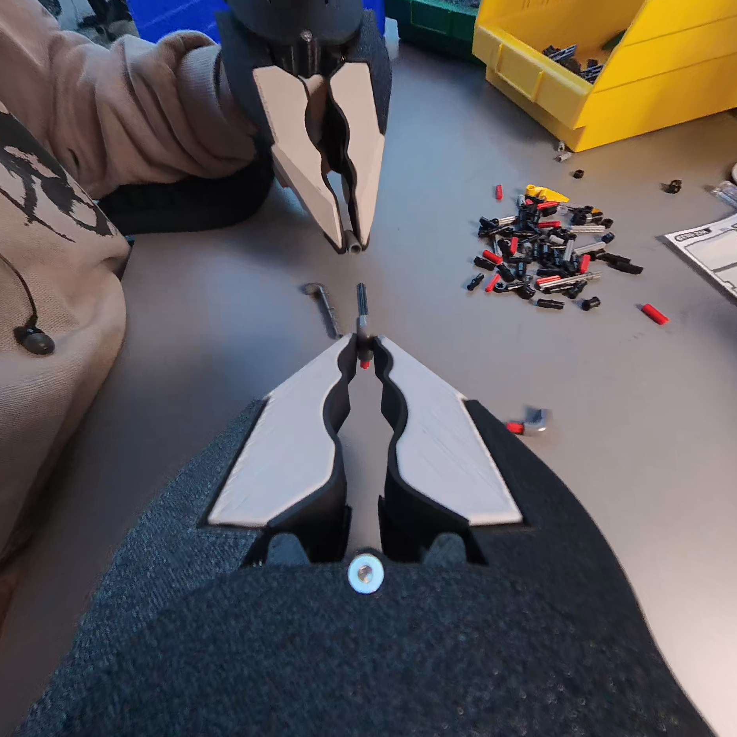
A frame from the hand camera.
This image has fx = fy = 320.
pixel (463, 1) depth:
14.9 inches
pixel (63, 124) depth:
9.9 inches
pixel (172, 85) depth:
10.0 inches
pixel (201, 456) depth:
3.0 inches
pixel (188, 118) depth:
10.6 inches
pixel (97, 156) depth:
10.7 inches
